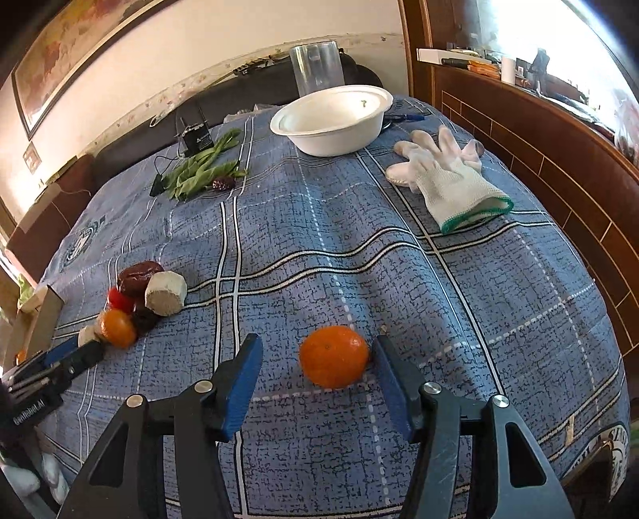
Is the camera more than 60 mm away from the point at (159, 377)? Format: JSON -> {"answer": true}
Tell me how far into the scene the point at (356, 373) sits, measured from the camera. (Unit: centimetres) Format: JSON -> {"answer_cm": 10.3}
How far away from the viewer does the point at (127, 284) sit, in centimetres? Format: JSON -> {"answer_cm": 14.6}
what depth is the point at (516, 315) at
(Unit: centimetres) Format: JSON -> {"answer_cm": 10.9}
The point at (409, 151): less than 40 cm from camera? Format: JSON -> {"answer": true}
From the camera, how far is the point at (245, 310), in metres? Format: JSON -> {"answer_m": 0.153}
